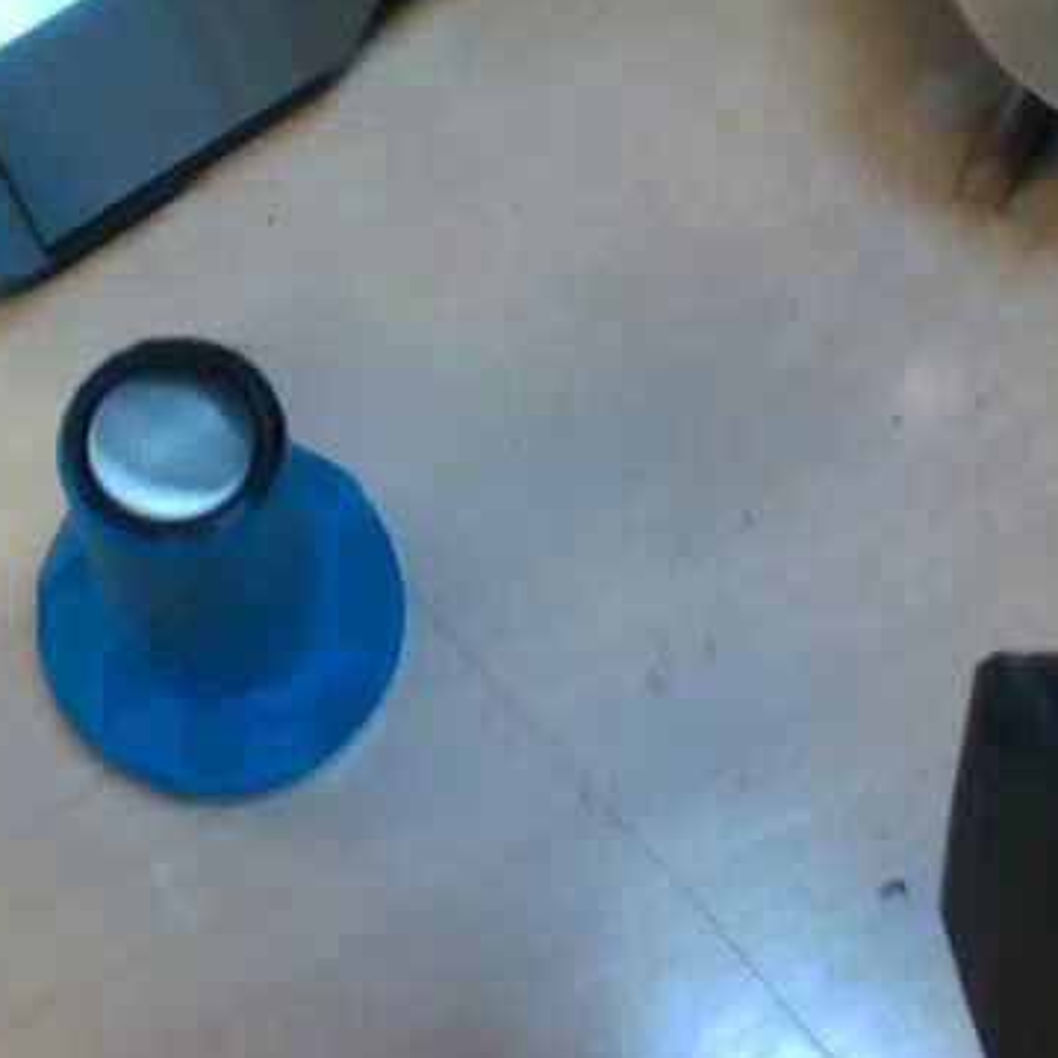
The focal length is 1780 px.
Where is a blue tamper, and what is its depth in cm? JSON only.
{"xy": [216, 582], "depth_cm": 19.9}
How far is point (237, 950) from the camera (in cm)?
23.8
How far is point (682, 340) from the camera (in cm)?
27.2
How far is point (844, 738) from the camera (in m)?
0.248
